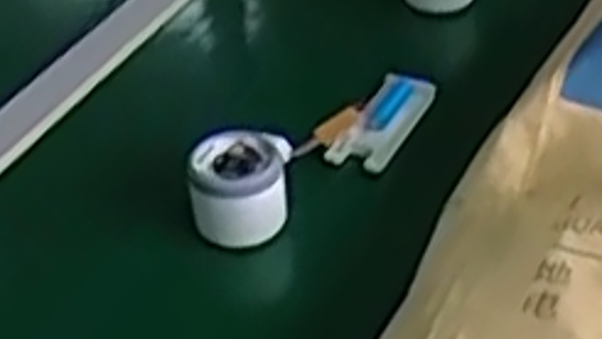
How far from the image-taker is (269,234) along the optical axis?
2.893 feet

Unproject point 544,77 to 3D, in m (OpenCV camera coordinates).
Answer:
(0.148, -0.056, 0.851)

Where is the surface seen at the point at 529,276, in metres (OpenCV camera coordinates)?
(0.117, 0.055, 0.715)

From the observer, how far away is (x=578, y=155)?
0.806 metres

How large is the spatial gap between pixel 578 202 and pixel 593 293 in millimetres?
73

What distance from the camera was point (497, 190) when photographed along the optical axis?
817 mm

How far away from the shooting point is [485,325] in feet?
2.282

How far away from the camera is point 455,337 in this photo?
27.58 inches

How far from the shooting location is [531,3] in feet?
3.769

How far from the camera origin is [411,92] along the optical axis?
0.990 metres

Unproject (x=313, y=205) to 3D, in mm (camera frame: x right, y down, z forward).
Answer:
(8, 24, 939)

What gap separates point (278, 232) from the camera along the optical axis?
2.920 ft

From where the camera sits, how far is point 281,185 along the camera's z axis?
881 millimetres

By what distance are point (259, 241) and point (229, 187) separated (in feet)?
0.134
